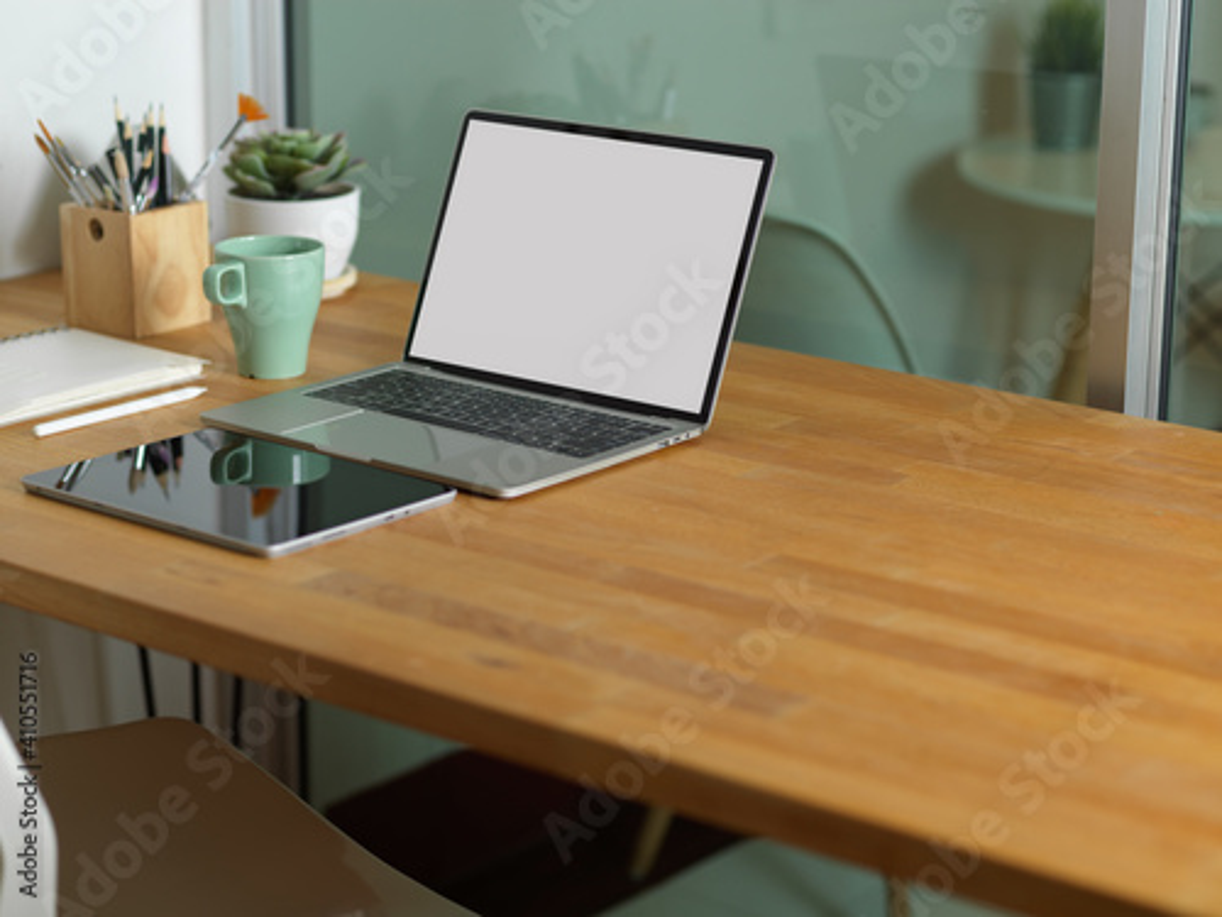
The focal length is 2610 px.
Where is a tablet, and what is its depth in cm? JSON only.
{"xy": [238, 492], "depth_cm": 177.7}
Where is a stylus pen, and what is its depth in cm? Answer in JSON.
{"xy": [118, 412], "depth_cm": 193.6}
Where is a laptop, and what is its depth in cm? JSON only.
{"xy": [551, 314], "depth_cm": 198.9}
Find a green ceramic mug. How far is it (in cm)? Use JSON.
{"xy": [267, 299], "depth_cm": 200.7}
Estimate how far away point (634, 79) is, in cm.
224.5
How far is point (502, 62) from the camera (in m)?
2.31
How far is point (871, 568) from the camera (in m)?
1.68
